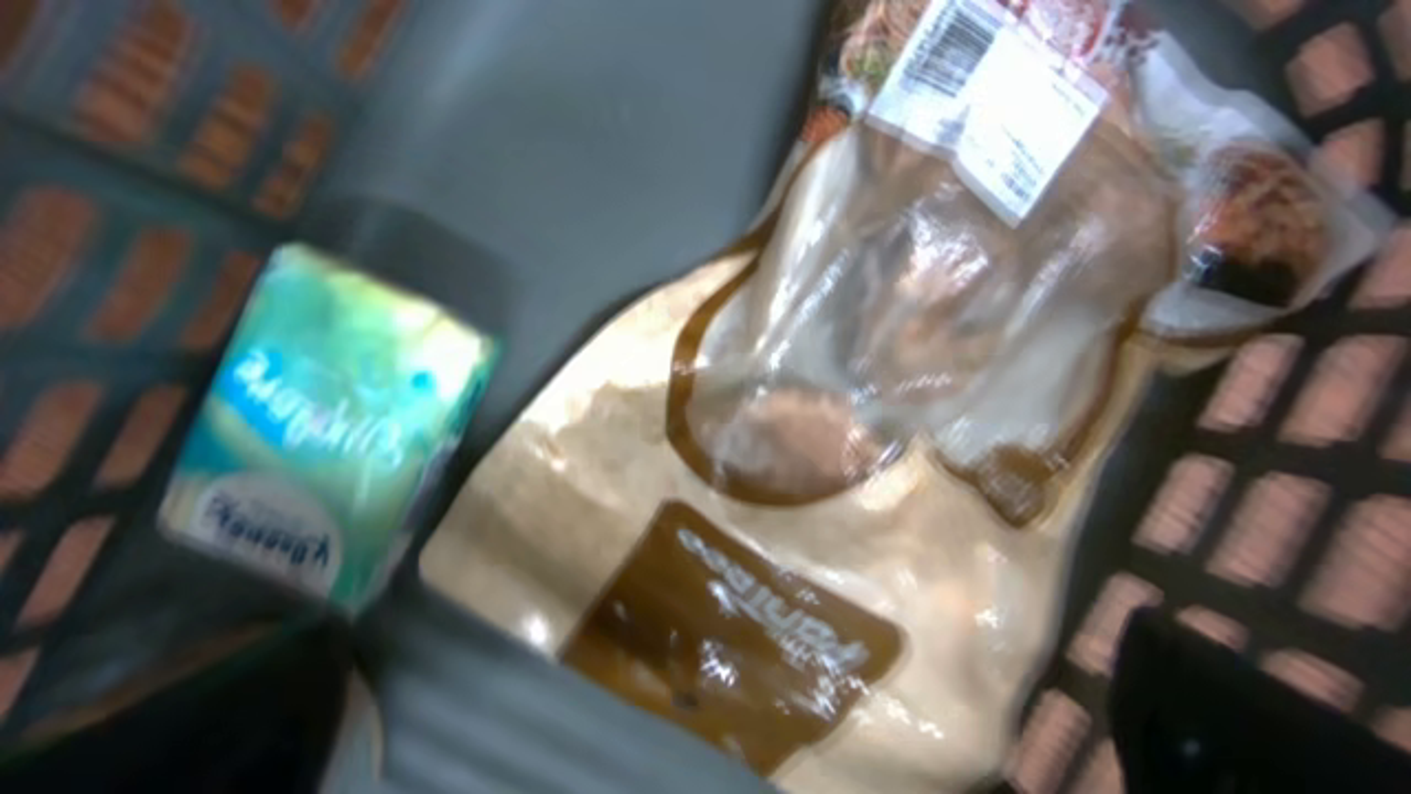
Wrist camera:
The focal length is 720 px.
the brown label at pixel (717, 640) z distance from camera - 0.188 m
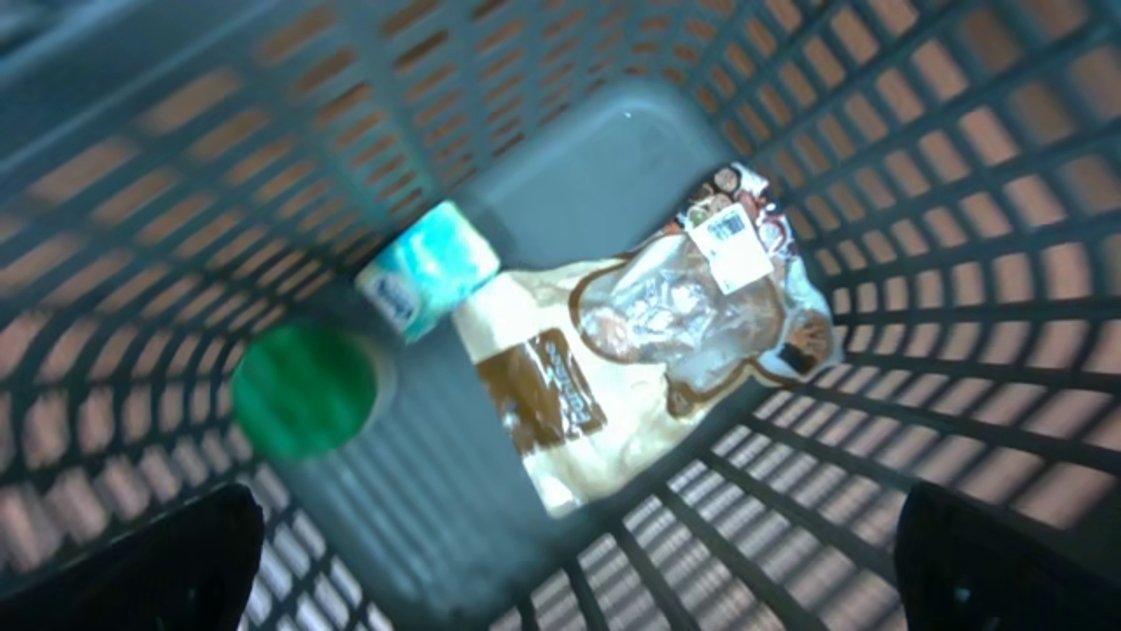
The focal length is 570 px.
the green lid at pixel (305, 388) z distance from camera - 0.276 m
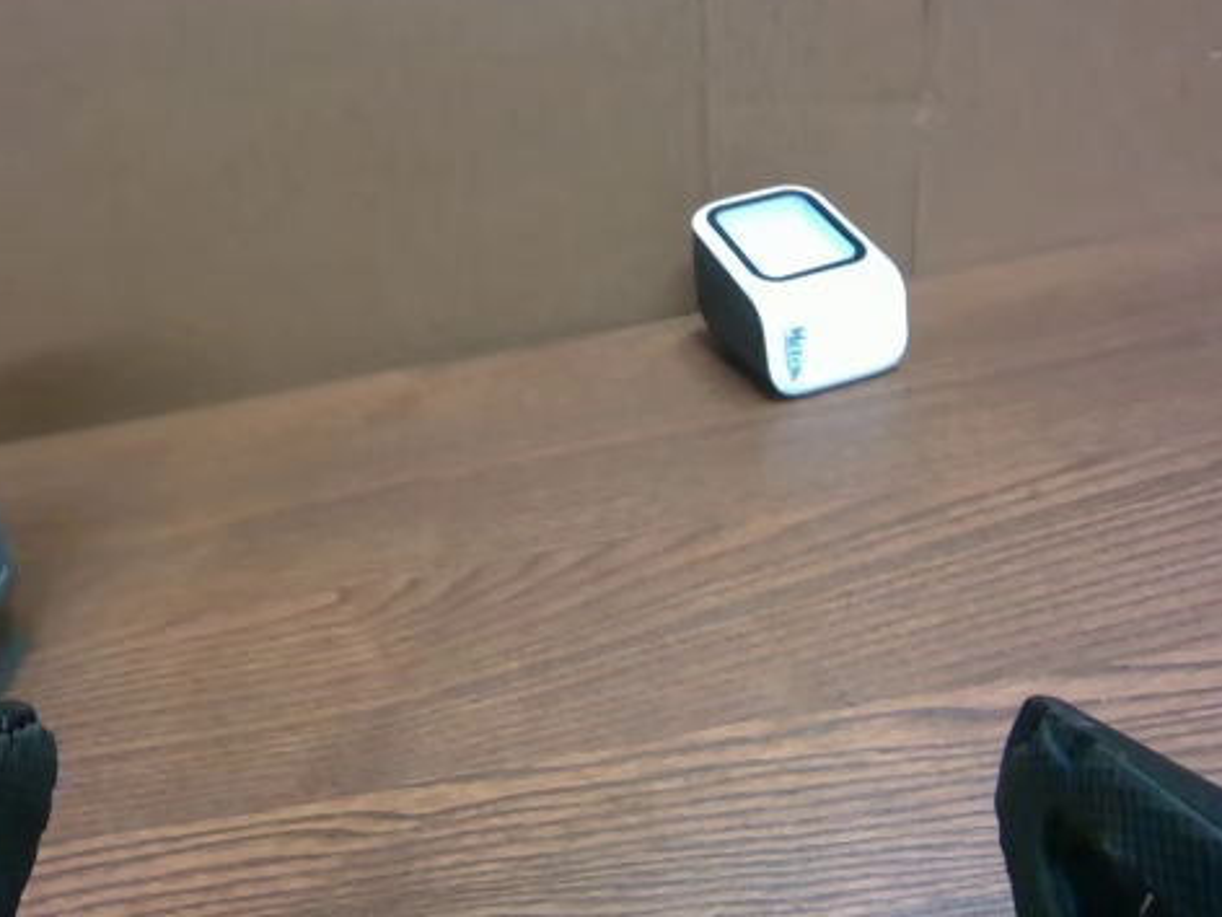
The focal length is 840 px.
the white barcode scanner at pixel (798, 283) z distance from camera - 0.467 m
